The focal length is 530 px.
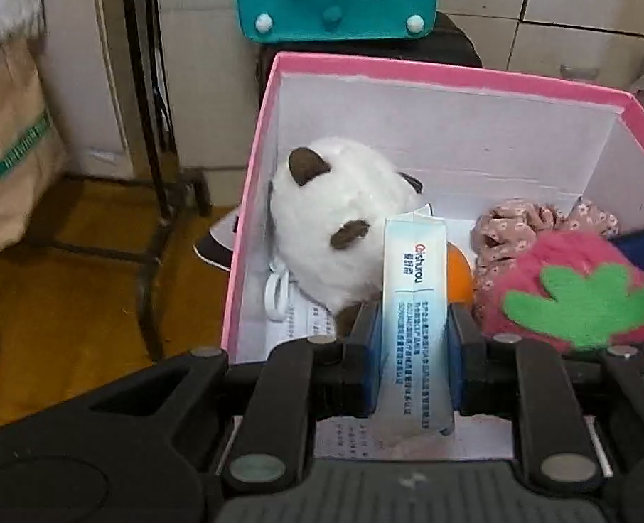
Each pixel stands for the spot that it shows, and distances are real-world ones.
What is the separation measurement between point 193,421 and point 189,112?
1071 millimetres

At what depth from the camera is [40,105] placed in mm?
968

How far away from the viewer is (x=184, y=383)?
0.09 metres

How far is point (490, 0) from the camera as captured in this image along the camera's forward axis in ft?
2.94

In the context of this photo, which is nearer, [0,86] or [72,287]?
[0,86]

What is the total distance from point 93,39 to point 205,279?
23.17 inches

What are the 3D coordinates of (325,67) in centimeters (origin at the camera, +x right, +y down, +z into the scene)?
(0.0, -9.9, 26.0)

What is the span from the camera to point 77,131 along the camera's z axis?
1.22 m

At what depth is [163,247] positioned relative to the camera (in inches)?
39.18

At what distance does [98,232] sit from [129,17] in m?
0.67

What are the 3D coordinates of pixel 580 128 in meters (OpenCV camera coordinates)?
(0.148, -0.075, 0.273)

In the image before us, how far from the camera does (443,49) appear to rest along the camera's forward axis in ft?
2.56

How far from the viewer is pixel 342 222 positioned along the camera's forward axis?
237mm

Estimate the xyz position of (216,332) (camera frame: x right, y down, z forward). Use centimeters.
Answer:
(-21.6, 14.6, 106.1)

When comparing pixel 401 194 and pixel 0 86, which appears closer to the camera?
pixel 401 194

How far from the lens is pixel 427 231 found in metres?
0.16

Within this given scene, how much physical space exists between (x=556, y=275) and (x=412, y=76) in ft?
0.49

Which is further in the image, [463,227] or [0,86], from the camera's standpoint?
[0,86]

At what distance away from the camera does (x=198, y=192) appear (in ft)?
3.92

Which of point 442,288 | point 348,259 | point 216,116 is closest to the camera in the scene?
point 442,288

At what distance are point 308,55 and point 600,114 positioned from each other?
0.17 metres

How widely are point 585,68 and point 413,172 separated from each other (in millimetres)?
957

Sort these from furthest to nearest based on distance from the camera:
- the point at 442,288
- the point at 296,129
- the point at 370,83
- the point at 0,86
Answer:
the point at 0,86 > the point at 296,129 > the point at 370,83 > the point at 442,288
